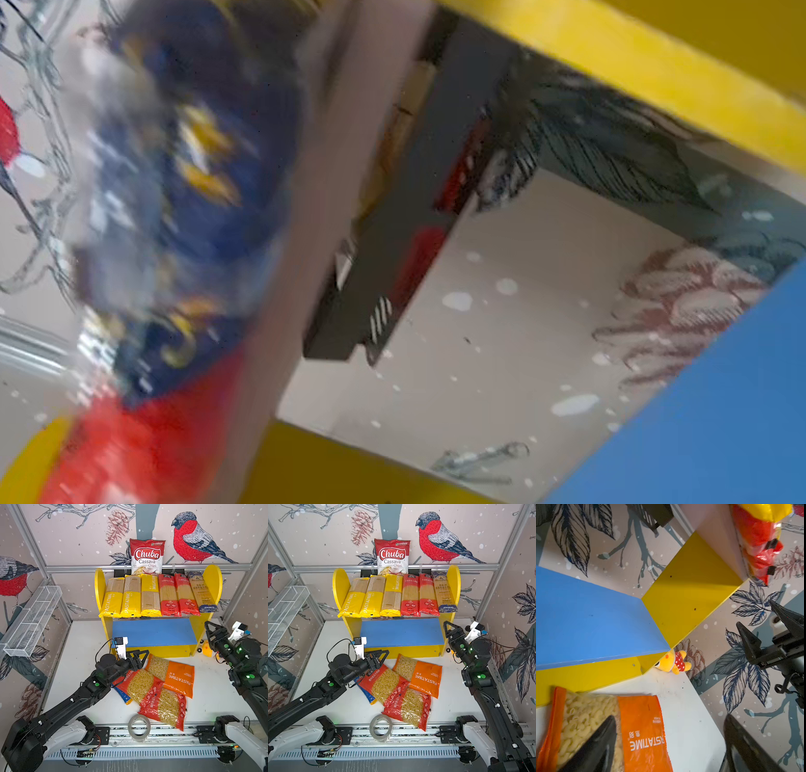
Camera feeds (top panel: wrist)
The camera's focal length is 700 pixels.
If I'm looking through this camera, how far away is the navy-gold spaghetti pack at (195, 154)?
(A) 4.8 cm
(B) 14.6 cm
(C) 10.1 cm
(D) 7.0 cm
C
If I'm looking through this camera, how far away is pixel (691, 287)?
(A) 18.6 cm
(B) 35.6 cm
(C) 67.8 cm
C
If I'm looking through this camera, how far away is pixel (357, 254)?
(A) 12.1 cm
(B) 49.3 cm
(C) 24.5 cm
B
If I'm looking through this camera, how far away is pixel (341, 372)?
(A) 90.3 cm
(B) 127.7 cm
A
